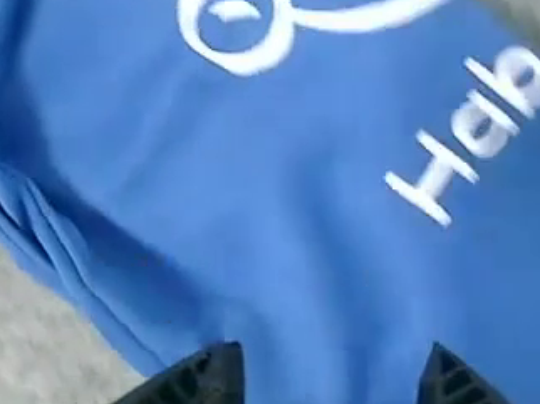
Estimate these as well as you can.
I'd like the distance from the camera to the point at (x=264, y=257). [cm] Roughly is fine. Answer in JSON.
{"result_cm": 22}
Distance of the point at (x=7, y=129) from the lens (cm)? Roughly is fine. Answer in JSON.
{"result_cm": 21}
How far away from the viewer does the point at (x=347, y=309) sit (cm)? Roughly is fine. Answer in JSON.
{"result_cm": 23}
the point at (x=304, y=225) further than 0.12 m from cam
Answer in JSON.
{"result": true}
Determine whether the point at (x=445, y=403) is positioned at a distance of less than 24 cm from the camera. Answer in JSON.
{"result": true}
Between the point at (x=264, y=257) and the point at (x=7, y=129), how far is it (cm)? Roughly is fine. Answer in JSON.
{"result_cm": 8}
